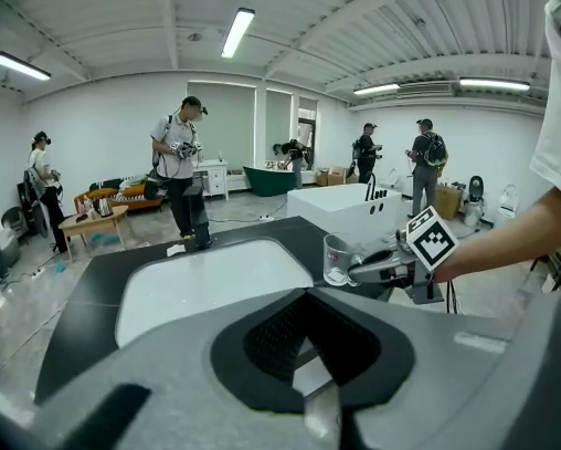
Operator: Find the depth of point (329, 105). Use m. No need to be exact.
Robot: 4.0 m.
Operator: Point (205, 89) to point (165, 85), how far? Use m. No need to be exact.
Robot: 0.9 m.
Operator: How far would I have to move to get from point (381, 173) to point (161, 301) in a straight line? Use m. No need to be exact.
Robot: 5.2 m.
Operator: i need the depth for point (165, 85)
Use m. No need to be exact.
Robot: 2.4 m.
